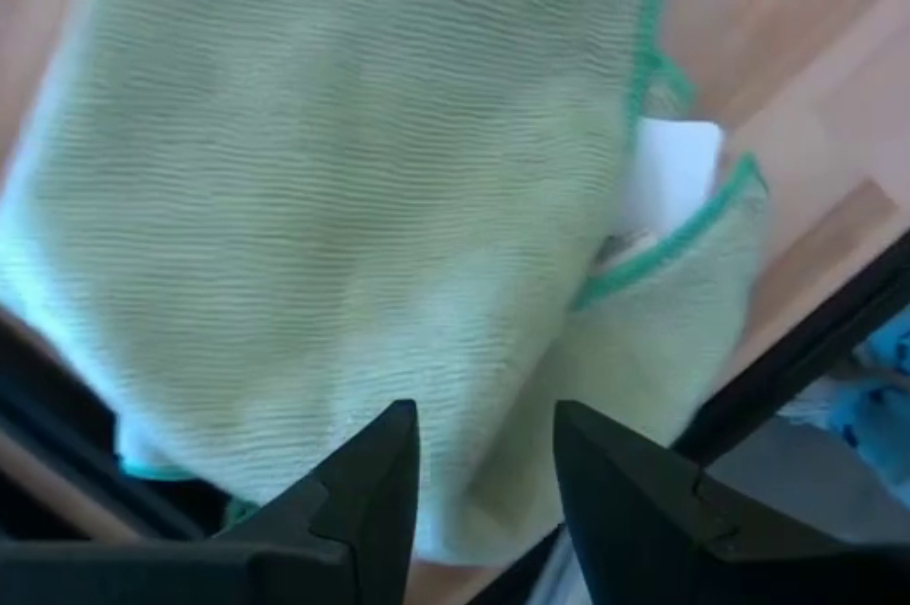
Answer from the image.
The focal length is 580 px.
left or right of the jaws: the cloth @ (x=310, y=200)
Left
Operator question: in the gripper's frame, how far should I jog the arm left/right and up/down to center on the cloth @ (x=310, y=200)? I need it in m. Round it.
Left: 0.04 m and up: 0.03 m
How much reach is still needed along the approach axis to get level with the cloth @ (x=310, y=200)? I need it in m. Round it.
0.06 m
